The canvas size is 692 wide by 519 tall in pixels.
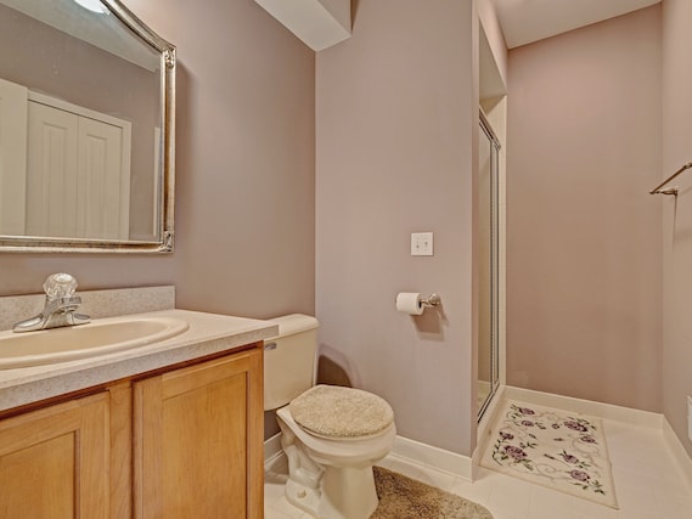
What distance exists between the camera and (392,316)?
1813 millimetres

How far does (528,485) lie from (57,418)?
5.87 ft

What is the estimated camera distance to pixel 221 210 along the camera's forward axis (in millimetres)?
1545

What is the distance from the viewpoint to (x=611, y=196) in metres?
2.14

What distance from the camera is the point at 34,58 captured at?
42.0 inches

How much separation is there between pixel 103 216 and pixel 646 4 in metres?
3.07

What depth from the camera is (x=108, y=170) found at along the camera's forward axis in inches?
48.1

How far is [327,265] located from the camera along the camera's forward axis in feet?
6.65

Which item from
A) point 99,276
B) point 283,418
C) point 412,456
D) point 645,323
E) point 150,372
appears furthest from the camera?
point 645,323

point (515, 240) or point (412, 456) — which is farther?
point (515, 240)

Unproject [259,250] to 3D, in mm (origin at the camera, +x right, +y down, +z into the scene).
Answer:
(-414, -41, 1712)

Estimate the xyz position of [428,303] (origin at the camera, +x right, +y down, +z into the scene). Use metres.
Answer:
(0.40, 0.21, 1.66)

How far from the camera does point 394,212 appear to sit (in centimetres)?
180

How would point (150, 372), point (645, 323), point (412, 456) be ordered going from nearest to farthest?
point (150, 372)
point (412, 456)
point (645, 323)

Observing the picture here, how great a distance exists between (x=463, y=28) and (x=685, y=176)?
51.6 inches

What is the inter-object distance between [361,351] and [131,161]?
1.36 meters

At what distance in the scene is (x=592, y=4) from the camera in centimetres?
202

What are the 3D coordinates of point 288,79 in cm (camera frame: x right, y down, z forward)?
(-30, -96, 188)

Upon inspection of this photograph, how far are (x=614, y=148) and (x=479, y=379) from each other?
5.53 feet

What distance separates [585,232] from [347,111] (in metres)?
1.73

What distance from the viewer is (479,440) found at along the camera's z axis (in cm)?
175

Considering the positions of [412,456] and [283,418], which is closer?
[283,418]

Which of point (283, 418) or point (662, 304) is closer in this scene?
point (283, 418)
